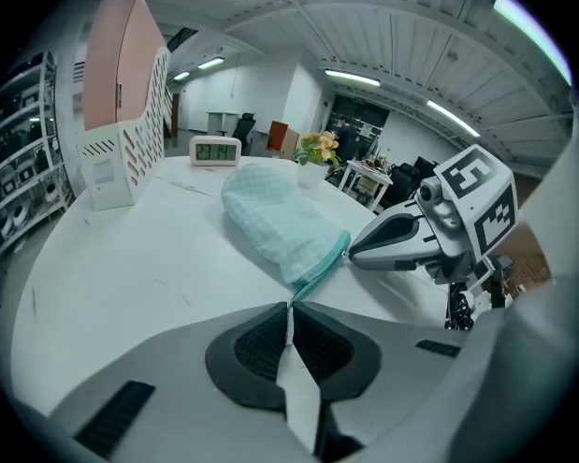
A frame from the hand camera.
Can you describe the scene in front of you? I'm at a round white table in a large room with strip lights on the ceiling. On the table are a pale blue item with teal edging, a digital clock, flowers in a white pot and a pink and white box-like object. Another gripper with black-and-white markers reaches in from the right, and there are shelves on the left and desks and chairs further back.
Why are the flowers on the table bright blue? They aren't blue; the flowers are yellow and orange.
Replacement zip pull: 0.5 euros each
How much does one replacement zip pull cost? One replacement zip pull costs 0.5 euros.
The spot at (x=334, y=209) is it farther from camera than the pouch @ (x=278, y=224)? yes
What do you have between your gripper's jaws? My jaws are closed on the end of a thin strip attached to the pale blue item.
